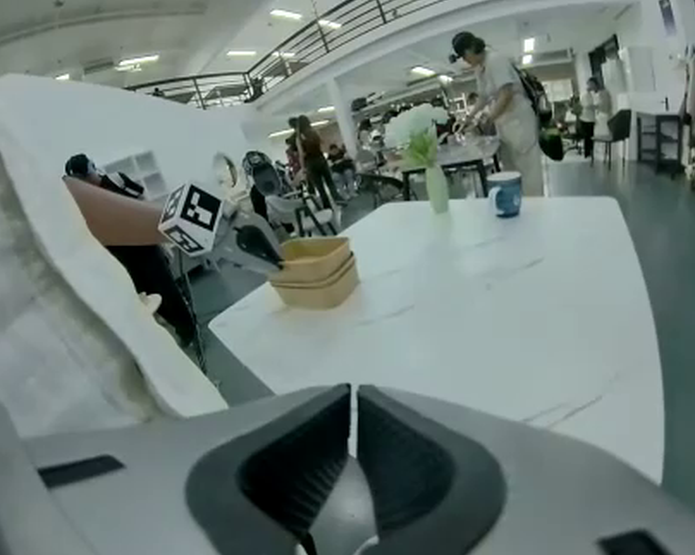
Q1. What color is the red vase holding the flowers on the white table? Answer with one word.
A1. Green

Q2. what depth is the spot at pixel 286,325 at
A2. 0.447 metres

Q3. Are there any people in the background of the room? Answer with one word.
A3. Yes

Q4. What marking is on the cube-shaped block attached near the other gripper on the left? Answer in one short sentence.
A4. It has black-and-white square marker patterns on its faces.

